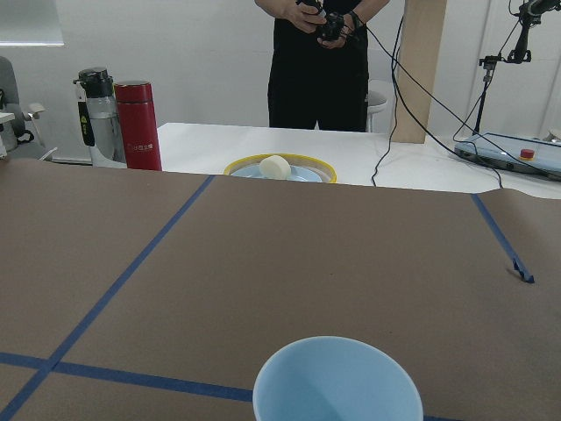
How far is the spot at (89,258) located from the spot at (346,138)? In inches, please. Just the number.
=> 35.9
Distance, the spot at (415,398) to the spot at (232,375)? In inches, please. Just the number.
=> 6.3
What depth would a depth sensor at the camera report for the spot at (114,14)? In inches, please. Just the number.
=> 94.0
In the actual world, the spot at (114,14) is how far from the spot at (331,146)? In inches, please. Just the number.
=> 76.2
Could you figure out which of the spot at (415,398) and the spot at (346,138) is farther away?
=> spot at (346,138)
Say whether the spot at (232,375) sits closer to the lens than the spot at (331,146) does. Answer yes or no.
=> yes
How far does the spot at (89,258) lie from the point of view of this shot? In inches, please. Just the number.
=> 17.7
